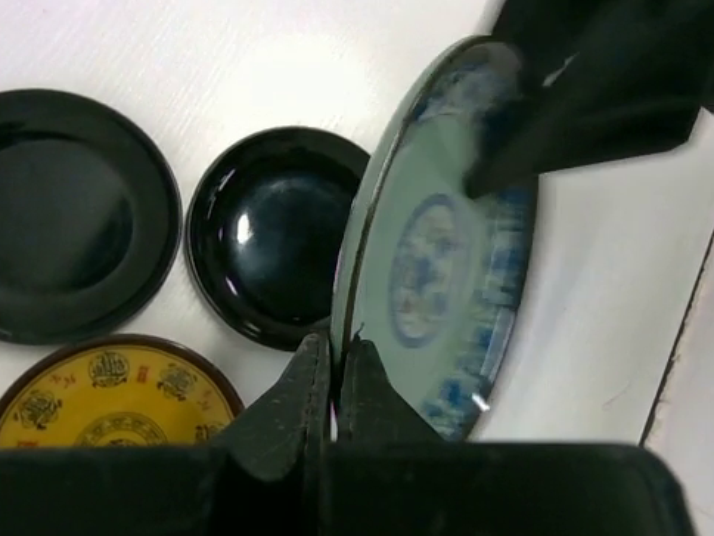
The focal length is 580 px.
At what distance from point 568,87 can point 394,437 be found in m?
0.147

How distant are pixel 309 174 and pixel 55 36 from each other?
0.594 feet

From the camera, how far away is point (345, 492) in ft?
0.112

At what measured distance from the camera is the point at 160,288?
0.370 meters

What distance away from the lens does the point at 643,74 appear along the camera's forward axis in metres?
0.190

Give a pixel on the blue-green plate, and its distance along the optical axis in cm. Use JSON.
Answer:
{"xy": [434, 251], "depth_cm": 20.7}

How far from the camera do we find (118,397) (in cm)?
35.3

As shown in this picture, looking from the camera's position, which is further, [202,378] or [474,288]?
[202,378]

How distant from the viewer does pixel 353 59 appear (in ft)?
1.413

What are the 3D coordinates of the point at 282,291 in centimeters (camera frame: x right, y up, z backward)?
(-4.9, -1.6, -38.7)

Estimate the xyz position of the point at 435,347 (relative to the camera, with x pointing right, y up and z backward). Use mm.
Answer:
(31, -31, -223)

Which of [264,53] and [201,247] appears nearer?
[201,247]

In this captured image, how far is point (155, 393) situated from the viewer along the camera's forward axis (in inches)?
14.14

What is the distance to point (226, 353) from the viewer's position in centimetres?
37.7

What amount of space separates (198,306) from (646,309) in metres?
0.366

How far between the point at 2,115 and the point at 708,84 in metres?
0.364

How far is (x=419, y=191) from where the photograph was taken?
189 millimetres

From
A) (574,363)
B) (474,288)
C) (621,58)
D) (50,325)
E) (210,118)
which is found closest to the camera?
(621,58)
